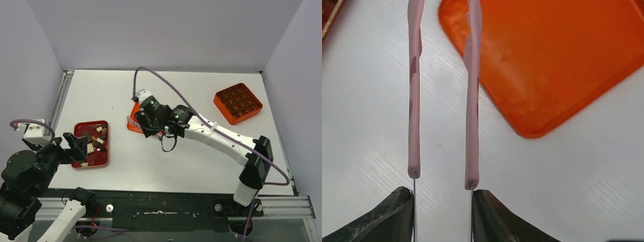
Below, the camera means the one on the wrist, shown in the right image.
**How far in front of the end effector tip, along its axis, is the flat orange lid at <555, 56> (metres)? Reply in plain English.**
Moving straight along its axis, the tool tip reaches the level of the flat orange lid at <555, 56> after 0.209 m.

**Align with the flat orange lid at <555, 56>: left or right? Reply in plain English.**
In the photo, the flat orange lid at <555, 56> is found to the right of the gripper.

